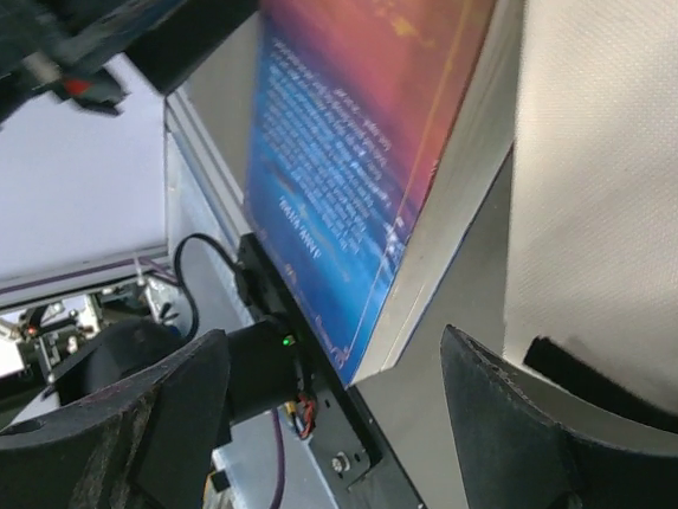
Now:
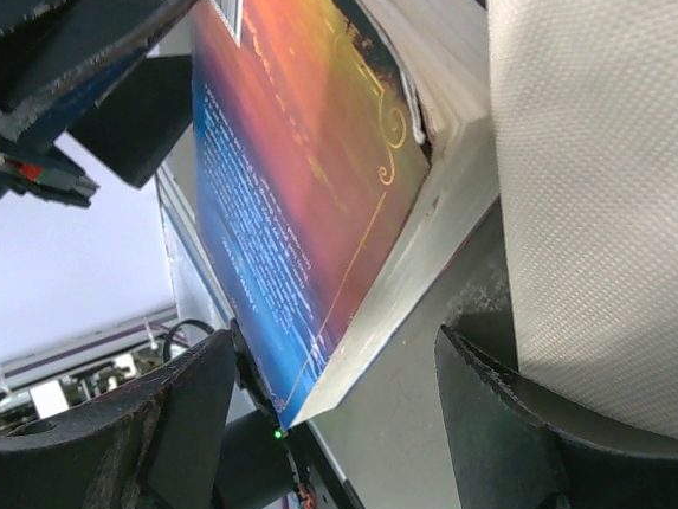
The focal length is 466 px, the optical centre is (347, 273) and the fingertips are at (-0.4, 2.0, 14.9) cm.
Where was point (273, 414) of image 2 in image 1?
[285, 324]
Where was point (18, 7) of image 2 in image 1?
out of view
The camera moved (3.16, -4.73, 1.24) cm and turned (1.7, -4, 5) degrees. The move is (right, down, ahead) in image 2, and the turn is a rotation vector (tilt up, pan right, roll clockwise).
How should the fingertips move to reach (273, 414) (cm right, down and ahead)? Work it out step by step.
Same point in image 1: (285, 324)
Lens distortion: small
With the camera's turn undone = (285, 324) rotated by (-1.7, 4, -5) degrees = (323, 341)
Shift in y = 341 - 414 = -73 px
Pixels from centre = 341 - 273 = 68 px
Depth = (focal length * move down - pixels from centre * move ahead) / shift = (466 * (-4.73) - 68 * 1.24) / (-73) = (-2204.18 - 84.32) / (-73) = -2288.5 / (-73) = 31.3 cm
Right of the camera = (x - centre x) * depth / focal length = (273 - 347) * 31.3 / 466 = -5.0 cm
Down from the camera = (y - centre y) * depth / focal length = (414 - 273) * 31.3 / 466 = 9.5 cm
Offset = (right, down, depth) - fingertips = (-5.0, 9.5, 31.3) - (-0.4, 2.0, 14.9) = (-4.6, 7.5, 16.4) cm
Is that point where the fingertips would close? no
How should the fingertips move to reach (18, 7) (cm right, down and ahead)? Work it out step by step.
Same point in image 1: out of view, so can't triangulate
Depth by eye: about 13.2 cm
Right of the camera: about -9.5 cm
Down from the camera: about -7.7 cm
Offset = (right, down, depth) - fingertips = (-9.5, -7.7, 13.2) - (-0.4, 2.0, 14.9) = (-9.1, -9.7, -1.7) cm
Is that point where the fingertips would close? no
